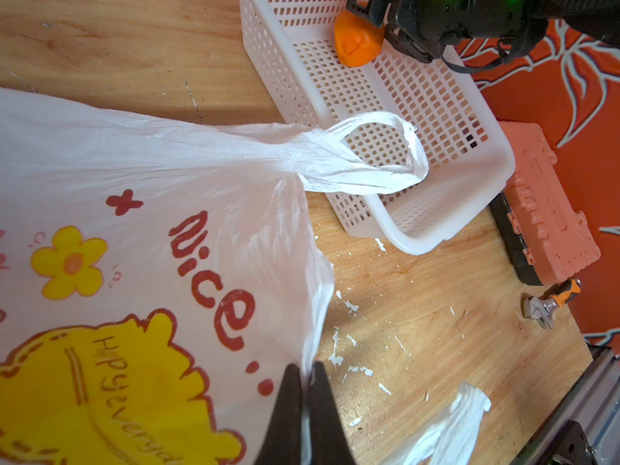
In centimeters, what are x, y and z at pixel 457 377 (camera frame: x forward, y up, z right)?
(34.9, -17.1, 18.6)

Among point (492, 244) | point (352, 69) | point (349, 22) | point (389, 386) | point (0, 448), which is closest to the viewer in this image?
point (0, 448)

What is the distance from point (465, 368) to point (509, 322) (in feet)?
0.412

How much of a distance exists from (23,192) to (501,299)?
0.591 metres

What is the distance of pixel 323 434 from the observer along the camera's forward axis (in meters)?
0.066

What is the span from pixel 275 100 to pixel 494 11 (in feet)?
0.754

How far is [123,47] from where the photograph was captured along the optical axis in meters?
0.273

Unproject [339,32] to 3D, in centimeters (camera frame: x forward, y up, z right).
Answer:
(36.8, 26.3, 4.0)

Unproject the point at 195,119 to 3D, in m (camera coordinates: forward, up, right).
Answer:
(0.286, 0.116, -0.125)

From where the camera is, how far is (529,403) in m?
0.393

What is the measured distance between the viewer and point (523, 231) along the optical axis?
44.2 cm

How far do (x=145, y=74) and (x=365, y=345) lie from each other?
363 mm

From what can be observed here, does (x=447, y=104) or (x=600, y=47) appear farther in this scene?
(x=600, y=47)

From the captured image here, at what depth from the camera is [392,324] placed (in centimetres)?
32.8

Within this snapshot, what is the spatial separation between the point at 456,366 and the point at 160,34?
1.705ft

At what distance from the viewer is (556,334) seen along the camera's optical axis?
1.524ft

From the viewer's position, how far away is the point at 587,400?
0.445 metres

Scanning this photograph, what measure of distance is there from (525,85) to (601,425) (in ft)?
1.909

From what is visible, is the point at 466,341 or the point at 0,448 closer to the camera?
the point at 0,448

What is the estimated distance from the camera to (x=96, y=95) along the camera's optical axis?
24.9 cm

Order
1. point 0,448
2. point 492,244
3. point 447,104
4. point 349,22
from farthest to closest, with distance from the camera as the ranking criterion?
point 492,244
point 447,104
point 349,22
point 0,448

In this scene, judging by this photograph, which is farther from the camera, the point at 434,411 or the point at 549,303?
the point at 549,303

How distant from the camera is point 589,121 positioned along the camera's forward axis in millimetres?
488
